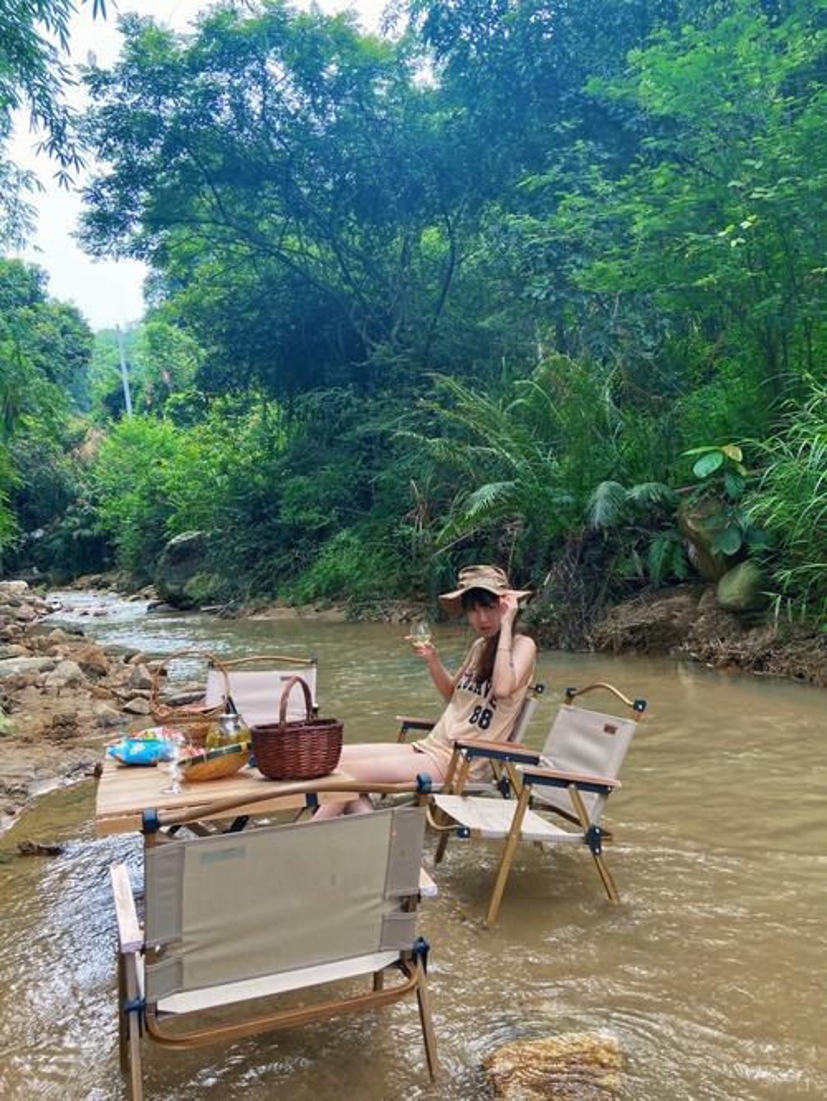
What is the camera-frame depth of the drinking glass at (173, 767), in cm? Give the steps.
Opposite edges: (172, 731), (171, 794)
Actual span across the line of sight ≈ 24.6 cm
Span in the image = √((172 - 171)² + (794 - 731)²) = 63 px
Focal length ≈ 800 px
Depth = focal length · actual span / span in the image = 800 · 24.6 / 63 = 312.4 cm
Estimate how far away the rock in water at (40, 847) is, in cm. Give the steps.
Opposite edges: (17, 848), (64, 850)
Actual span across the line of sight ≈ 24.2 cm
Span in the image = √((64 - 17)² + (850 - 848)²) = 47 px
Depth = focal length · actual span / span in the image = 800 · 24.2 / 47 = 411.9 cm
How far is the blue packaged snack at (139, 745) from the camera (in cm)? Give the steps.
Opposite edges: (107, 756), (179, 735)
Actual span across the line of sight ≈ 31.1 cm
Span in the image = √((179 - 107)² + (756 - 735)²) = 75 px
Depth = focal length · actual span / span in the image = 800 · 31.1 / 75 = 331.7 cm
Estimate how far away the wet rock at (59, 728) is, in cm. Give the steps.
Opposite edges: (44, 726), (79, 726)
Actual span across the line of sight ≈ 28.5 cm
Span in the image = 79 - 44 = 35 px
Depth = focal length · actual span / span in the image = 800 · 28.5 / 35 = 651.4 cm
